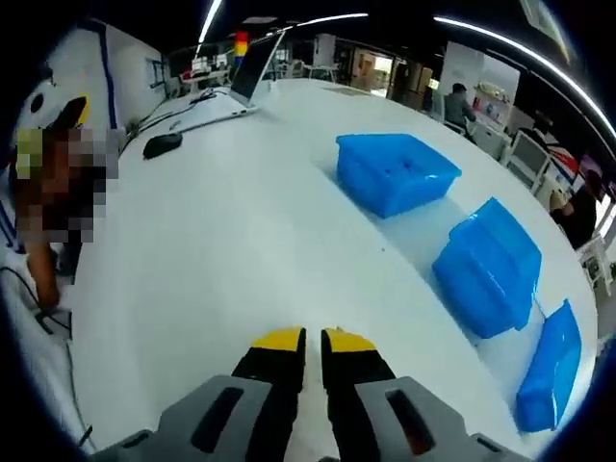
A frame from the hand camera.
The spot at pixel (x=167, y=236) appears at a camera distance of 7.6 inches.
Between the spot at pixel (x=420, y=332) and the spot at pixel (x=382, y=223), the distance is 5.1 inches.
The z-distance from the camera to the spot at pixel (x=382, y=223) is 8.9 inches.
Out of the spot at pixel (x=311, y=377) and the spot at pixel (x=440, y=212), the one further from the camera is the spot at pixel (x=440, y=212).
As far as I can tell, the spot at pixel (x=449, y=214) is 10.0 inches from the camera.
The spot at pixel (x=420, y=332) lies at roughly 5.7 inches from the camera.
The estimated depth of the spot at pixel (x=451, y=363) from the camera is 4.8 inches.
